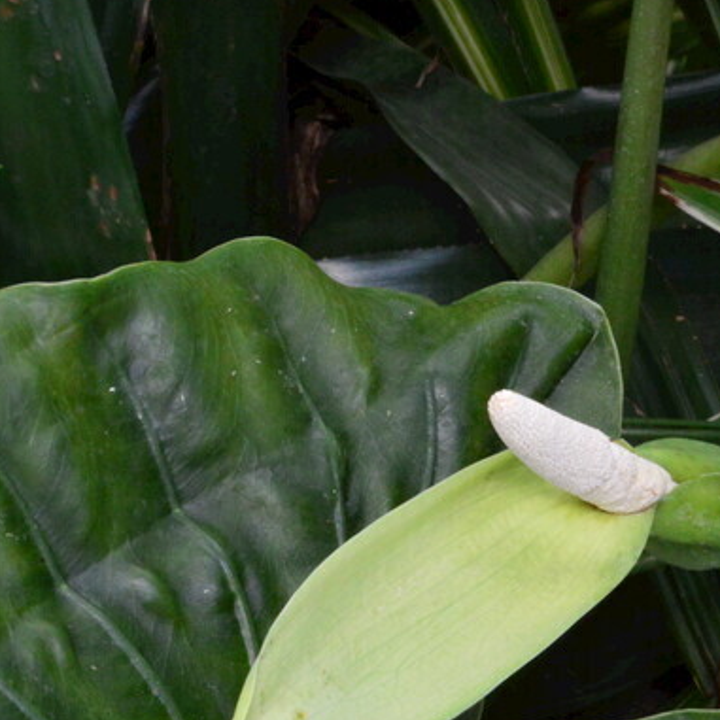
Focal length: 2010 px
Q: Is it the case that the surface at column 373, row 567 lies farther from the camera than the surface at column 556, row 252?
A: No.
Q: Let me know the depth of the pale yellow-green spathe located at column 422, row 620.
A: 20.7 inches.
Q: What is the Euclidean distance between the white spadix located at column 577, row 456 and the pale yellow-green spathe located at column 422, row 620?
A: 2.3 inches.
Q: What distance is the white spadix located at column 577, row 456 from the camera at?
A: 20.5 inches.
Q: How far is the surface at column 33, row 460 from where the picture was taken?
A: 21.7 inches.
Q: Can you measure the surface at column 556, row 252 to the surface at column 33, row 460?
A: 12.6 inches.
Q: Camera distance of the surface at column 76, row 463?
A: 22.0 inches.
